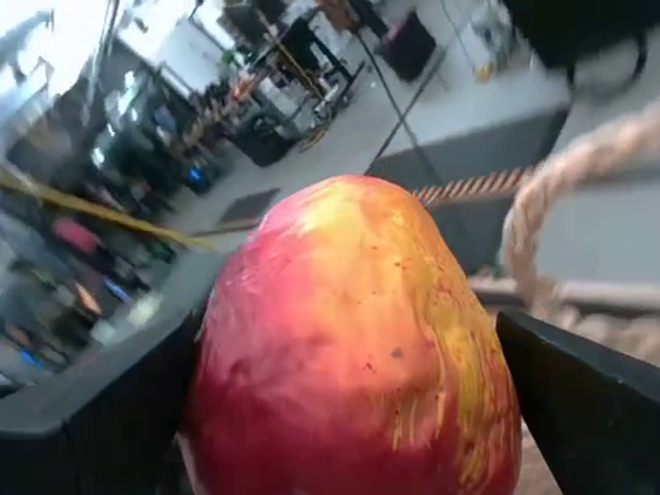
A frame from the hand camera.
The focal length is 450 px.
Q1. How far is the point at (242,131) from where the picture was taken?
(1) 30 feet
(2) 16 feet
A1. (2) 16 feet

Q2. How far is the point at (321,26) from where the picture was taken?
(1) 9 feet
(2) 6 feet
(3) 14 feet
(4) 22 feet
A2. (3) 14 feet

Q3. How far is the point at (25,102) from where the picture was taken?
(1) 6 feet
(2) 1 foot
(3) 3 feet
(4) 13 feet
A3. (4) 13 feet

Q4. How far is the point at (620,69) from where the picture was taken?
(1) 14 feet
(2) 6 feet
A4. (2) 6 feet

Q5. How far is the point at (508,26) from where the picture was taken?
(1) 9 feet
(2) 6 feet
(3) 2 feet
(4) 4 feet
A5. (1) 9 feet

